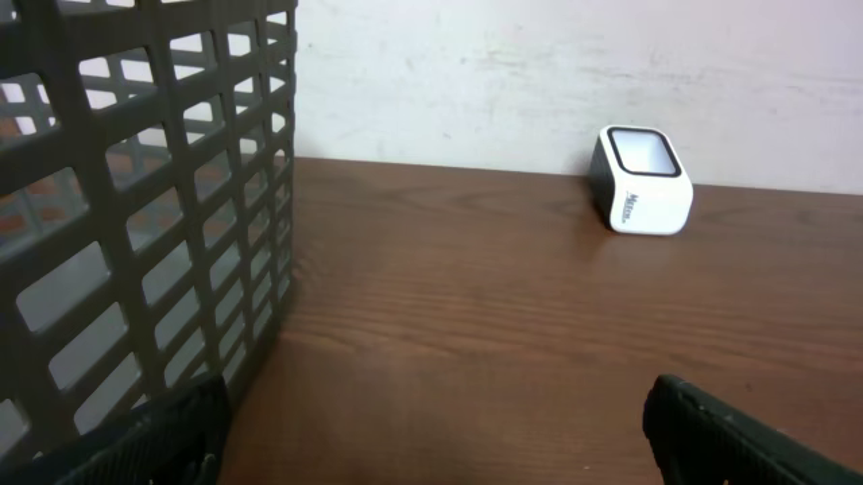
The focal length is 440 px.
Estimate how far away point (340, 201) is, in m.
0.509
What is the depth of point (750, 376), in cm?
32.8
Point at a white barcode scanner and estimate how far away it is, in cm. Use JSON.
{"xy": [639, 179], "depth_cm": 47.0}
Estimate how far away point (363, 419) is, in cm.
27.4
